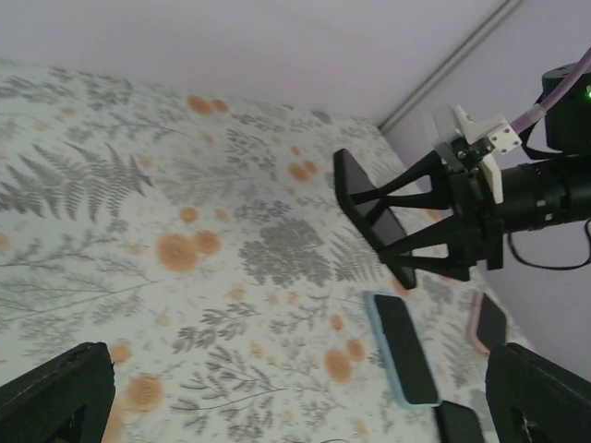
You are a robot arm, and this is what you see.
Quick one: depth of the point at column 284, row 123?
(a) 118.3 inches
(b) 72.9 inches
(c) 27.7 inches
(d) 44.9 inches
c
Quick one: depth of the point at column 134, row 188?
(a) 16.9 inches
(b) 5.1 inches
(c) 2.8 inches
(d) 9.3 inches
a
Quick one: depth of the point at column 67, row 250?
(a) 9.2 inches
(b) 6.2 inches
(c) 20.3 inches
(d) 13.7 inches
d
Quick one: depth of the point at column 32, row 255?
(a) 27.5 inches
(b) 40.1 inches
(c) 18.8 inches
(d) 12.9 inches
d
